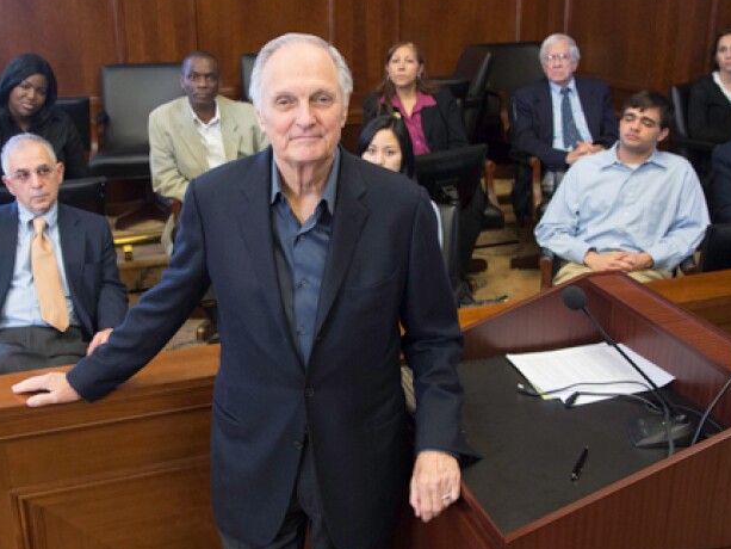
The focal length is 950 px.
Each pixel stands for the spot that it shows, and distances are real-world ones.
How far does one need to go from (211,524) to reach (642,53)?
5010 millimetres

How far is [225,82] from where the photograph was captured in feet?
19.8

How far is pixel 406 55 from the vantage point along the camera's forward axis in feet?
16.0

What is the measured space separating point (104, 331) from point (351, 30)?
4.00 meters

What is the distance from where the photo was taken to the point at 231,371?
1627 millimetres

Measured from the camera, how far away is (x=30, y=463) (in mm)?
1906

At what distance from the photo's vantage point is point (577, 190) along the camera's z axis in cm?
366

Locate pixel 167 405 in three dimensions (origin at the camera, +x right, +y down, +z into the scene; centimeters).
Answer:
(-41, 27, 197)

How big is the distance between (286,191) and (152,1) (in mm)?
4614

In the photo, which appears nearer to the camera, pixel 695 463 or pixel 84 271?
pixel 695 463

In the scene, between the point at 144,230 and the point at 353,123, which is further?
the point at 353,123

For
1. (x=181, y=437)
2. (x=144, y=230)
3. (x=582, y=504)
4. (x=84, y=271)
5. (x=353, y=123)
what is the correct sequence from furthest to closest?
(x=353, y=123)
(x=144, y=230)
(x=84, y=271)
(x=181, y=437)
(x=582, y=504)

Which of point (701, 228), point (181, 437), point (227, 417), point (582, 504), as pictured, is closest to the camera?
point (582, 504)

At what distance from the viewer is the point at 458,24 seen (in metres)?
6.50

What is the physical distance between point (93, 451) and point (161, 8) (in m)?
4.40

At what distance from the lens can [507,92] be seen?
6.16 metres

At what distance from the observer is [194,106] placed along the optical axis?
4603 mm

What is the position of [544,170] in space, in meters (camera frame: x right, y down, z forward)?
(0.96, -0.56, 5.22)

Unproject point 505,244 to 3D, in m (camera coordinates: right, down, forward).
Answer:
(0.81, -0.18, 5.58)

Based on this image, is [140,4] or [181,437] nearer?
[181,437]

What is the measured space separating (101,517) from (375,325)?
86 cm

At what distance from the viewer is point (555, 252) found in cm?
360

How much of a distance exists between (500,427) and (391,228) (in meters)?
0.43
